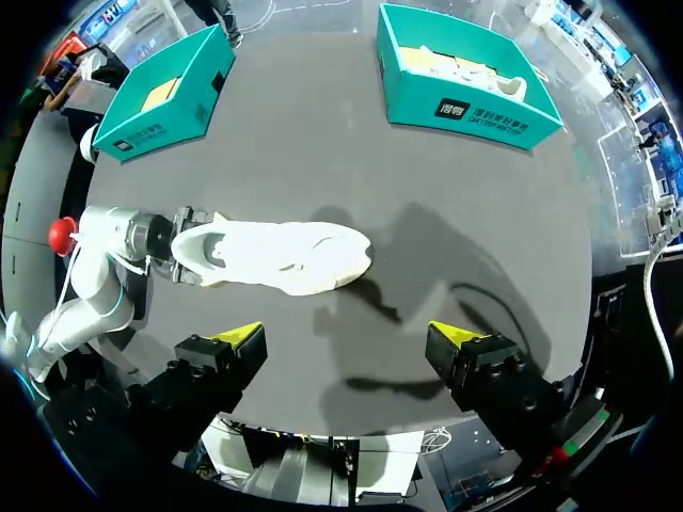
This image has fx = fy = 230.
**Question:** Give me the depth of the spot at [219, 200]. (in mm)
**Answer:** 375 millimetres

**Question:** Give me the depth of the spot at [322, 433]. (in mm)
**Answer:** 326 millimetres

**Question:** Give me the depth of the spot at [521, 194]. (in mm)
**Answer:** 367 millimetres

**Question:** Give me the depth of the spot at [442, 97]. (in mm)
**Answer:** 289 millimetres

**Question:** Give me the depth of the spot at [451, 96]. (in mm)
**Answer:** 279 millimetres

**Question:** Give me the depth of the spot at [430, 145]. (in mm)
**Answer:** 379 millimetres

**Question:** Quick one: depth of the spot at [377, 222] (mm)?
**Answer:** 365 millimetres

**Question:** Measure how far the spot at [430, 145] and the spot at [451, 96] are from each other. (in mm)
**Answer:** 113 millimetres

